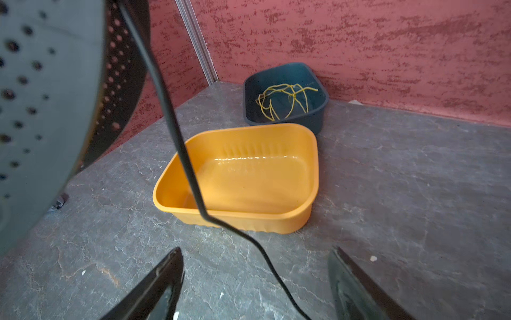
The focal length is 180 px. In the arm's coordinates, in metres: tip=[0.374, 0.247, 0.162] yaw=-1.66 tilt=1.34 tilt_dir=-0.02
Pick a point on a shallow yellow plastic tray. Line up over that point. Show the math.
Shallow yellow plastic tray: pixel (254, 164)
Spot straight below the gripper: (287, 319)
Error right in the picture ≈ -0.029 m
Error up in the picture ≈ 0.214 m
Picture right, in the arm's axes = (cos(yaw), sin(yaw)) = (cos(-1.66), sin(-1.66)) = (-0.089, -0.996)
Picture up, in the arm's axes = (-sin(yaw), cos(yaw)) = (0.996, -0.089)
Move = error right × picture right + error up × picture up = -0.029 × (-0.089, -0.996) + 0.214 × (0.996, -0.089) = (0.216, 0.010) m
Goal = tip + move = (0.374, 0.247) + (0.216, 0.010) = (0.590, 0.257) m
Distance to move = √(0.216² + 0.010²) = 0.216 m
Lined up before the move (within 0.02 m)? 0.216 ≥ 0.02, so no
